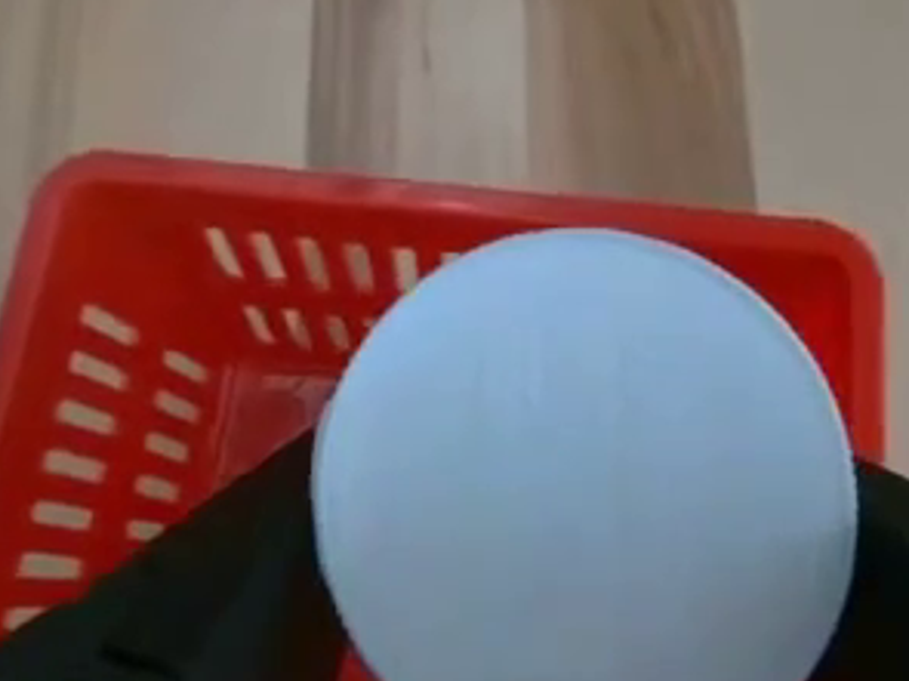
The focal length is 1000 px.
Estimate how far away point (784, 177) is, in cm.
19.5
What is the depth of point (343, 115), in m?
0.202
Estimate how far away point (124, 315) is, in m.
0.147
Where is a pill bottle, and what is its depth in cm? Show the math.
Pixel: (583, 500)
Edges: (358, 355), (817, 661)
Apparent size = sqrt((817 - 358)^2 + (661 - 355)^2) = 552 px
Physical size ≈ 4.5 cm
Depth = focal length * physical size / apparent size = 1000 * 4.5 / 552 = 8.2 cm
